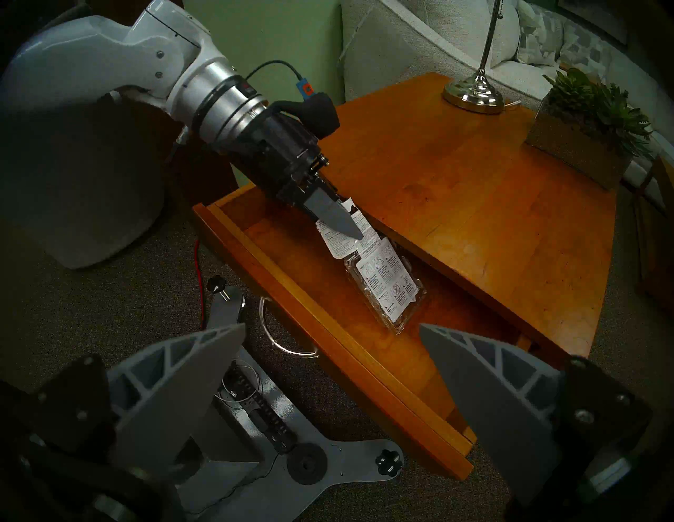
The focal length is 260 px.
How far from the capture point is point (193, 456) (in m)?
0.47

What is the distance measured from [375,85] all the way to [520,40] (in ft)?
4.40

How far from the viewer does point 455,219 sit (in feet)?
1.06

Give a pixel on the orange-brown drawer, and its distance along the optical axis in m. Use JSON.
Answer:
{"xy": [291, 291], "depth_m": 0.293}

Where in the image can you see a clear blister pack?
[389,284]

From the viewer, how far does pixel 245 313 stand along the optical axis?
2.983ft

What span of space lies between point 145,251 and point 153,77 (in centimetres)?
112.4

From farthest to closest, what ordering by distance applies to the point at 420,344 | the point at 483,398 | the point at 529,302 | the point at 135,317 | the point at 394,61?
the point at 135,317, the point at 394,61, the point at 420,344, the point at 529,302, the point at 483,398

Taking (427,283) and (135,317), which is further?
(135,317)

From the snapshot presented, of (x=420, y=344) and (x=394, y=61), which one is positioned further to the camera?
(x=394, y=61)

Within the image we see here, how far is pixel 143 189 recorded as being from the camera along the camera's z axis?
3.351ft

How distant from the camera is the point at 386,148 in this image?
423mm

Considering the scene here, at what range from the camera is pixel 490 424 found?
62 millimetres

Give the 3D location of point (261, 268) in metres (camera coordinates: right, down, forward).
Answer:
(-0.088, 0.012, 0.311)

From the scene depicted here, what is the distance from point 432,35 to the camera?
66.4 centimetres

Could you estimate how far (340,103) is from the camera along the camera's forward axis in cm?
104.7

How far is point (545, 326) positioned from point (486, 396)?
246mm

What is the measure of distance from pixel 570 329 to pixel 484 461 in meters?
0.66

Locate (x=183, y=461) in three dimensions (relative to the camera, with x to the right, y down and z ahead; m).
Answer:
(-0.313, 0.425, 0.449)
